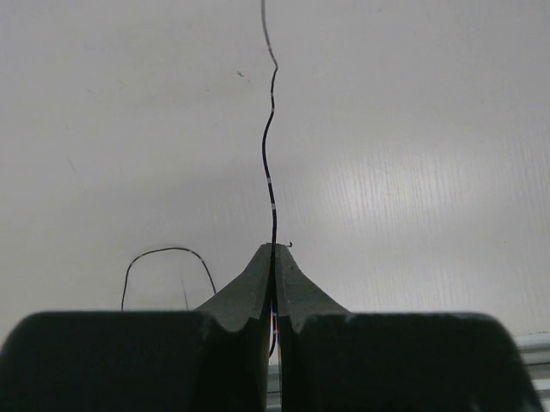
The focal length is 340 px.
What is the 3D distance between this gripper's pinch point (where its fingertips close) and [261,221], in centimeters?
16.4

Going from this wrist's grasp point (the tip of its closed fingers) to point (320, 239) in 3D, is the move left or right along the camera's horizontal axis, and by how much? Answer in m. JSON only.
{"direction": "right", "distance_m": 0.050}

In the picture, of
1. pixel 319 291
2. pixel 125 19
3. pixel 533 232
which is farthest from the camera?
pixel 125 19

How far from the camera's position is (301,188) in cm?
30.7

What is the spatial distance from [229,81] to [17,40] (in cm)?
21.7

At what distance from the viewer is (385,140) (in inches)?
11.64

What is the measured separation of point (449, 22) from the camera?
11.22 inches

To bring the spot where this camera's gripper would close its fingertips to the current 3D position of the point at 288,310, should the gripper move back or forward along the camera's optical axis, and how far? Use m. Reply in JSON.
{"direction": "back", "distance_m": 0.074}

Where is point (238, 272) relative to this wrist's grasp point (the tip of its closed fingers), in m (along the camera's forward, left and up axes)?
(0.171, 0.026, -0.038)

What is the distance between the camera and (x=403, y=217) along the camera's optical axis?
0.298 metres

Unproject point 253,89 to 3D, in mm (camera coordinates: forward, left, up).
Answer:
(307, 13, 114)

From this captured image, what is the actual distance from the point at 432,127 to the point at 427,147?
0.058 feet

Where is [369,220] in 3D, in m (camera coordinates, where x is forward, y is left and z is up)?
(0.302, -0.092, -0.006)

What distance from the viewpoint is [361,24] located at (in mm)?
294

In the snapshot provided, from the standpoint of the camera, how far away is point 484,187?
11.32 inches

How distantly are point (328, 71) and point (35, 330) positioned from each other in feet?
1.017

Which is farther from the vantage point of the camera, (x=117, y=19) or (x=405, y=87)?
(x=117, y=19)

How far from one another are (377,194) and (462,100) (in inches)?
4.28

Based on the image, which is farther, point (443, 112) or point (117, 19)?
point (117, 19)

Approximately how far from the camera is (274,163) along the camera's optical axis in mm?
308

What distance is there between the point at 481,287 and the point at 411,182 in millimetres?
112

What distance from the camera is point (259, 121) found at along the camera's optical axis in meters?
0.308

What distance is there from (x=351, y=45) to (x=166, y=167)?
0.202 meters

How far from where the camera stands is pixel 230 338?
4.1cm

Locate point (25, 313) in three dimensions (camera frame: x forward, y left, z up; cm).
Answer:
(35.2, 25.0, -10.3)

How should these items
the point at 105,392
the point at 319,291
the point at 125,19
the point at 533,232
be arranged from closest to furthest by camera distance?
the point at 105,392
the point at 319,291
the point at 533,232
the point at 125,19

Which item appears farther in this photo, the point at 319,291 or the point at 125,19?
the point at 125,19
